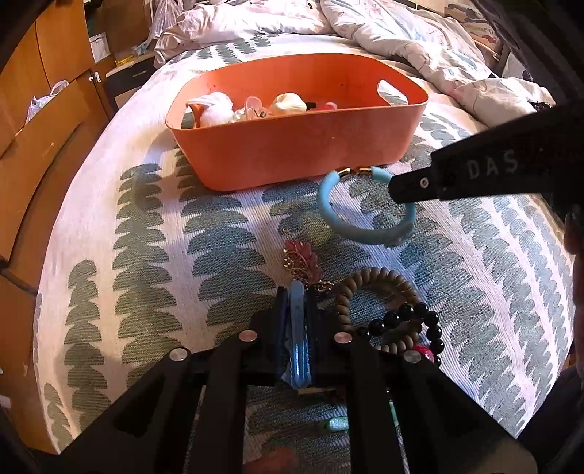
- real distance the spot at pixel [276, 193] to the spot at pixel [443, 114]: 294 millimeters
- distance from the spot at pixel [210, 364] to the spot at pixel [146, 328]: 75 millimeters
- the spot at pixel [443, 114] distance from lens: 247 millimeters
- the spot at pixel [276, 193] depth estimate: 171 millimeters
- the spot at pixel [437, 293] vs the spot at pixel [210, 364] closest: the spot at pixel [210, 364]
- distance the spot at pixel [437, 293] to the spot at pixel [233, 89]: 267 millimeters
